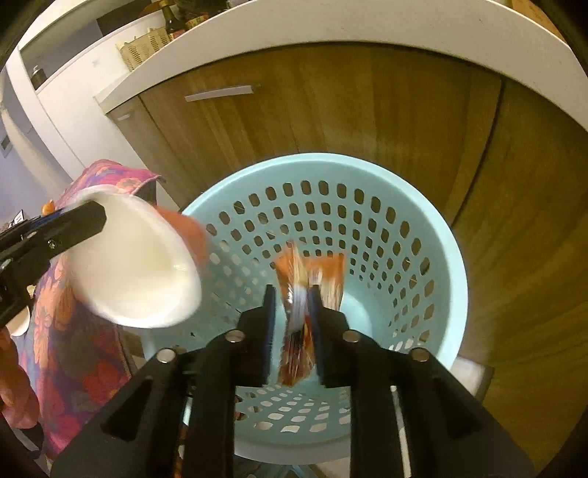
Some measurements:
Q: Say which is more distant from the camera: the surface at (153, 184) or the surface at (480, 226).
(A) the surface at (153, 184)
(B) the surface at (480, 226)
A: (A) the surface at (153, 184)
Q: What's the distance to the surface at (125, 161) from the camera position?
(A) 20.2 cm
(B) 67.8 cm
(C) 37.0 cm
A: (B) 67.8 cm
Q: Is the surface at (173, 80) further back in the scene than the surface at (424, 388)?
(A) Yes
(B) No
A: (A) Yes
Q: From where the camera is, is the surface at (411, 259) the more distant one compared to the surface at (113, 149)?
(A) Yes
(B) No
A: (B) No
Q: Using depth, how far is the surface at (125, 161) from the surface at (480, 226)?
(A) 104.0 cm
(B) 583.1 cm
(C) 328.3 cm
(D) 184.8 cm
A: (A) 104.0 cm
